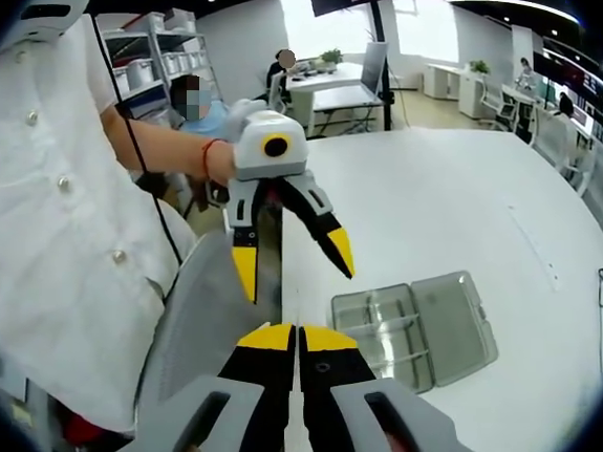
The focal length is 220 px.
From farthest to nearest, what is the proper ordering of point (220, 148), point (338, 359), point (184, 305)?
point (220, 148) > point (184, 305) > point (338, 359)

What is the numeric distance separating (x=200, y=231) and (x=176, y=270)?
1.54 meters

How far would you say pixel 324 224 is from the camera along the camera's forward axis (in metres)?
0.22

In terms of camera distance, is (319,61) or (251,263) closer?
(251,263)

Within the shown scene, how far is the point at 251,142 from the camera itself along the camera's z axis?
19.1 centimetres

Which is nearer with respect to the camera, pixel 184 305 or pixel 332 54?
pixel 184 305

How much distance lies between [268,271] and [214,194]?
3.588 feet

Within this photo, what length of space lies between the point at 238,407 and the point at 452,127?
3.36m

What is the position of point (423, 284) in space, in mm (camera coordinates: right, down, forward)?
(182, 87, 289)

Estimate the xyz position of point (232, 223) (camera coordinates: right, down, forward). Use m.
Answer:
(-0.063, -0.002, 0.196)

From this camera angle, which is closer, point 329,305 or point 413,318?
point 413,318

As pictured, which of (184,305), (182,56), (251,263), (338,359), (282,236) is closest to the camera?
(338,359)

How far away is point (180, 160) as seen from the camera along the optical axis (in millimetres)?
283

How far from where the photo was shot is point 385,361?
25.2cm

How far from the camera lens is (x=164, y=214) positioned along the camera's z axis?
24.8 cm

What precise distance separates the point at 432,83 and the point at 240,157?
15.596 ft

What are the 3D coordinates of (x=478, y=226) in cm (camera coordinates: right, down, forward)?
(38.8, 0.0, 37.3)

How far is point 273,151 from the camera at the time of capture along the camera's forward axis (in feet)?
0.67

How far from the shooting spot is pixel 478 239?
1.153 ft

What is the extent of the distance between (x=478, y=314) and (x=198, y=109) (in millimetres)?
1354

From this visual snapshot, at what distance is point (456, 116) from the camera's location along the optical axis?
2.57 m

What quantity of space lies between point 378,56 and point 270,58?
11.601ft

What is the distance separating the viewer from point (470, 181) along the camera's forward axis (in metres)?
0.47
